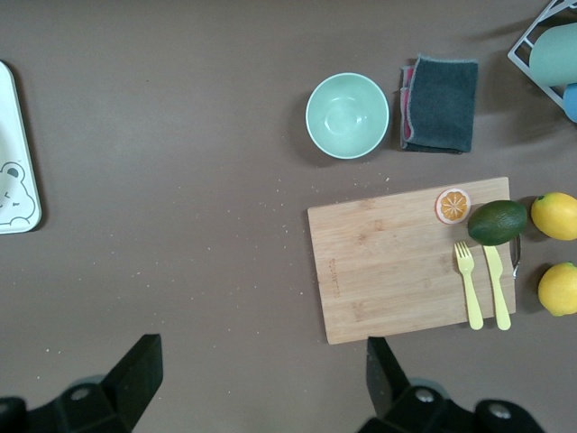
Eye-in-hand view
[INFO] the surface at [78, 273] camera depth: 58.0cm
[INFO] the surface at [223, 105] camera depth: 54.3cm
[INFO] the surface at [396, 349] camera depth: 61.1cm
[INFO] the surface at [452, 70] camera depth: 52.4cm
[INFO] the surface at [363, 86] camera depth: 50.1cm
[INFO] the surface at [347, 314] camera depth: 58.4cm
